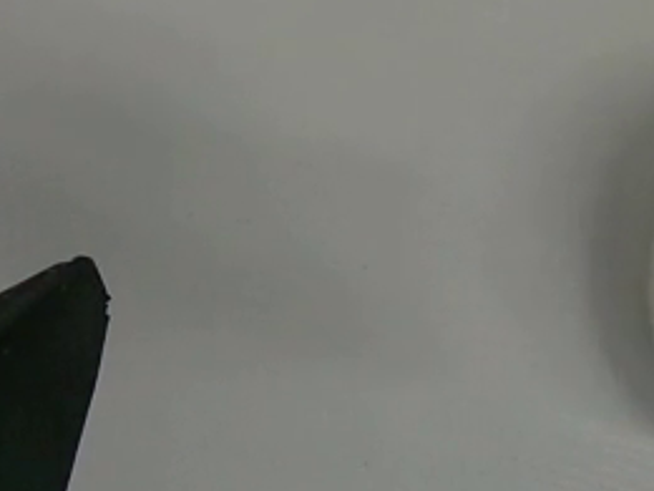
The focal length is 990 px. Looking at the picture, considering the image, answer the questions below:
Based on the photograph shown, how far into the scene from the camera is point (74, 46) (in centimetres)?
40.2

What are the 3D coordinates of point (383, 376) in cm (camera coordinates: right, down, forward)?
(2.3, 5.0, 38.9)

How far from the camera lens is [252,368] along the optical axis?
39.6 centimetres

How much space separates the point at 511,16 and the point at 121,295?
0.189 m

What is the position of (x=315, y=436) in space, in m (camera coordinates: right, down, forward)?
(-0.003, 0.074, 0.393)

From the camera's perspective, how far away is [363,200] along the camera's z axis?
15.30 inches

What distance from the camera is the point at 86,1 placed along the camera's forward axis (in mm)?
401

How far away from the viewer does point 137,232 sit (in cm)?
40.0

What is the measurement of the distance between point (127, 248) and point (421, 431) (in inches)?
5.36

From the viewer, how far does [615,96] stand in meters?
0.375

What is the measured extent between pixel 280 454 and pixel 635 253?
0.159 metres

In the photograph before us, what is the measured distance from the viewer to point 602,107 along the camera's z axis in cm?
37.6

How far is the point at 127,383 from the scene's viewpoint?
40.2 cm

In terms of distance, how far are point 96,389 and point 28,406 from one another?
28.3cm

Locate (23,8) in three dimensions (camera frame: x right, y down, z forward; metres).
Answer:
(-0.122, -0.096, 0.404)

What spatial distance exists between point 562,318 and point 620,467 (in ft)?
0.200

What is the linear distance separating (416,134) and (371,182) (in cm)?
2.6

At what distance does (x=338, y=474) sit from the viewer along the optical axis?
392 mm
